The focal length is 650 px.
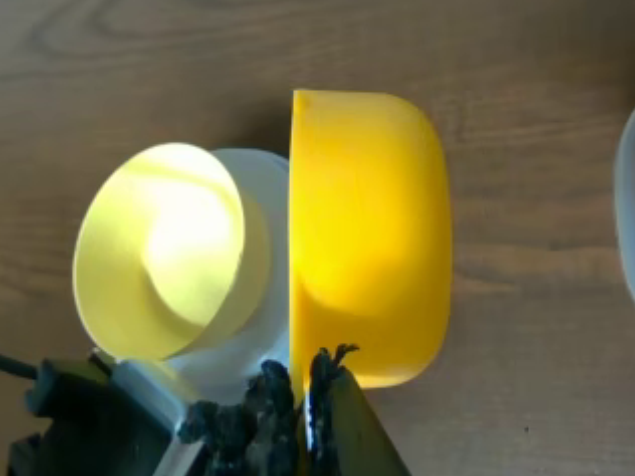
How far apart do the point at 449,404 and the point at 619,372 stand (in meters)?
0.08

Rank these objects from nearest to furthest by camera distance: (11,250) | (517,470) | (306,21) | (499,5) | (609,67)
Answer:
(517,470) → (609,67) → (499,5) → (306,21) → (11,250)

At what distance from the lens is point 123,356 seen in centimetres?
33.8

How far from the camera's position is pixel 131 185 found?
1.223 ft

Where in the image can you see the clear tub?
(631, 215)

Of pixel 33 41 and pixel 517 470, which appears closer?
pixel 517 470

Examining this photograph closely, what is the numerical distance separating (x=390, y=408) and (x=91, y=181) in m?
0.30

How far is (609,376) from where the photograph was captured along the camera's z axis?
0.30 metres

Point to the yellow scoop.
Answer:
[372, 235]

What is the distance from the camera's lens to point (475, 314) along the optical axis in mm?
340

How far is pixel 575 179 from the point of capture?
331mm

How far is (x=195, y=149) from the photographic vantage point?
1.122 ft

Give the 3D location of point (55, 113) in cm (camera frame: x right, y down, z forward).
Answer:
(-22.9, -10.9, 55.1)

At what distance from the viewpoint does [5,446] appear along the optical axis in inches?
18.82

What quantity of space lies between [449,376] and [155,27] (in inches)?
14.13

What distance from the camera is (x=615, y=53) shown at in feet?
1.10

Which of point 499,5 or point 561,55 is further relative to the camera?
point 499,5

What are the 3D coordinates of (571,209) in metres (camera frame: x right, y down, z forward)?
(0.125, -0.014, 0.328)

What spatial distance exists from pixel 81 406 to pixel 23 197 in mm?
337
